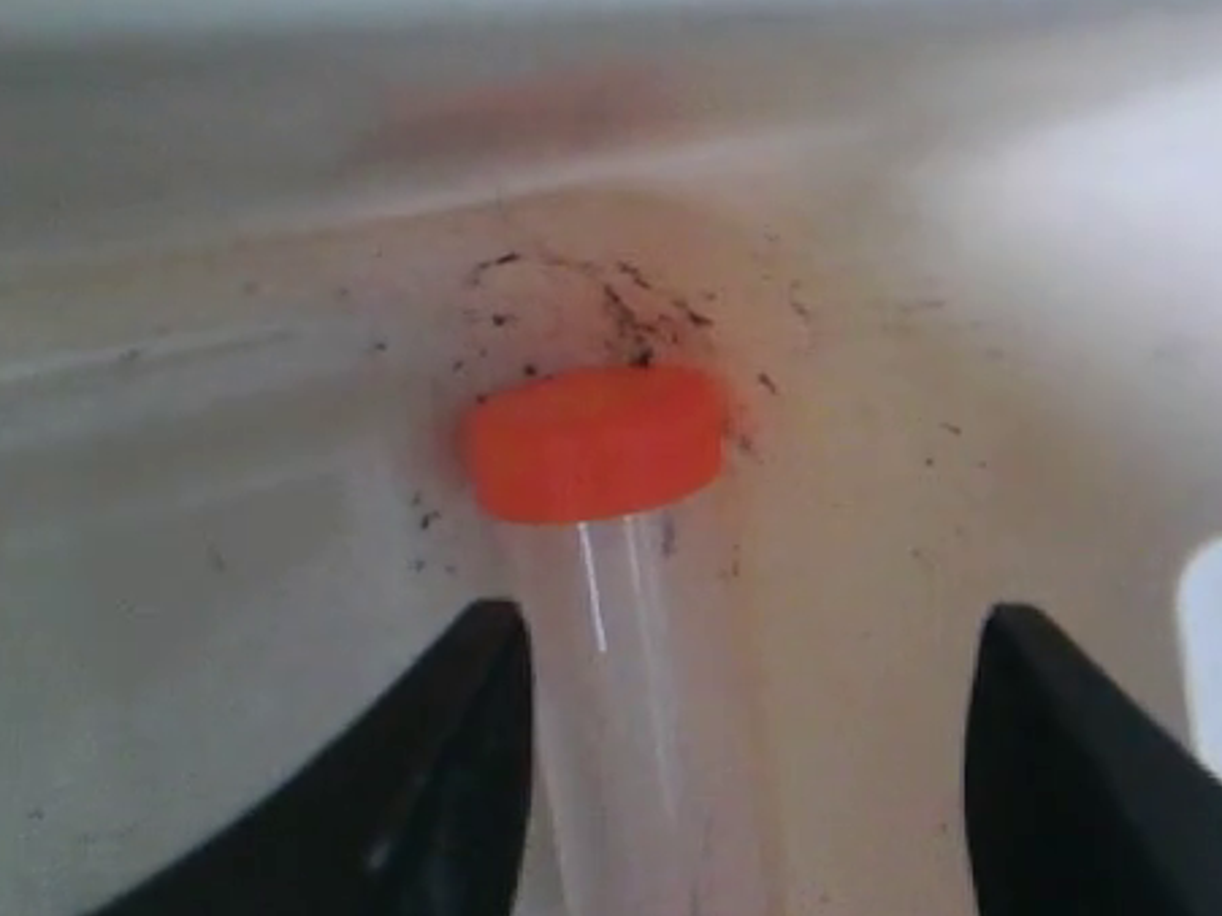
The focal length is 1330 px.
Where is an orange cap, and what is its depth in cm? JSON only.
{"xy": [592, 443], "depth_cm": 17.3}
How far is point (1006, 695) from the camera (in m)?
0.10
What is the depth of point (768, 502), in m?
0.19
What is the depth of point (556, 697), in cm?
19.3
